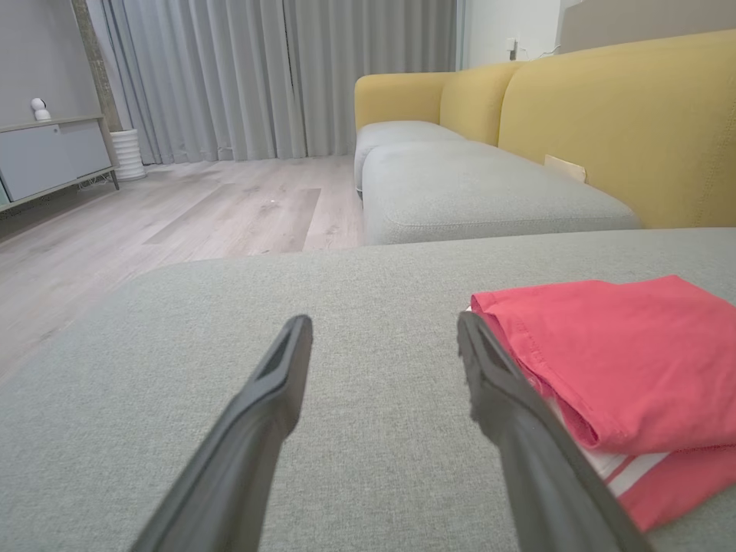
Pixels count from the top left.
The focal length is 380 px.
**Tell me the distance between the camera and the surface at (367,530).
a) 0.13 metres b) 0.09 metres c) 0.19 metres d) 0.07 metres**
c

**Tell me how far it is between the surface at (458,57) and the surface at (659,225).
a) 3.18 metres b) 1.50 metres**
a

**How much farther from the camera is the surface at (63,67) than the surface at (21,232)?
a) 0.77 metres b) 0.25 metres c) 0.15 metres d) 0.44 metres**
a

**Order the surface at (376,506) and the surface at (458,57) by distance to the camera: which is closest?
a) the surface at (376,506) b) the surface at (458,57)**
a

**Depth reading at the surface at (659,225)?
a) 0.26 metres b) 1.28 metres c) 0.75 metres d) 0.44 metres**
c

**How far away does the surface at (275,146) sit from the point where this was shot?
a) 6.01 metres b) 3.76 metres c) 9.61 metres**
b

**The surface at (275,146) to the surface at (376,506), how far?
a) 1.94 metres b) 7.94 metres c) 3.93 metres d) 0.96 metres**
c

